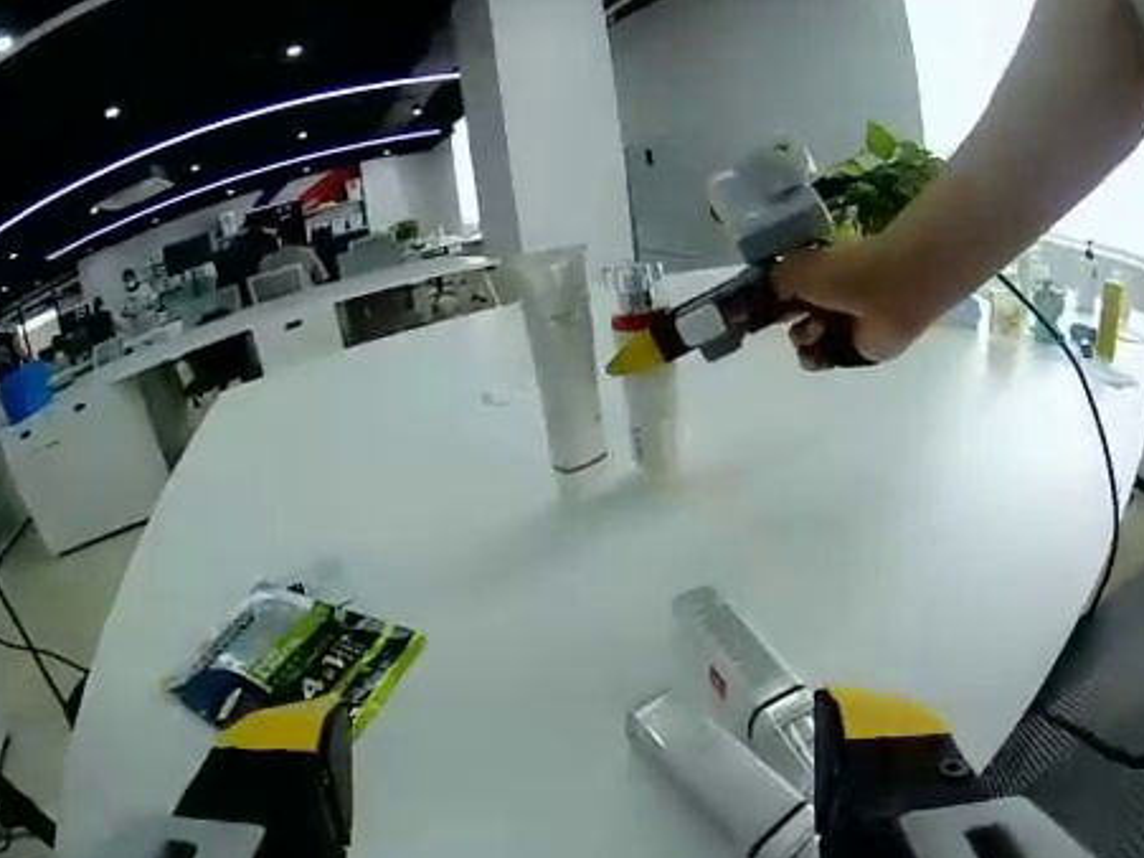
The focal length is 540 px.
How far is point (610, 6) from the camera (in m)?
2.837
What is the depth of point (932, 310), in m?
0.266
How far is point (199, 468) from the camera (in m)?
0.583
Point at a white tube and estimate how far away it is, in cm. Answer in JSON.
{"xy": [546, 277], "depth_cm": 33.1}
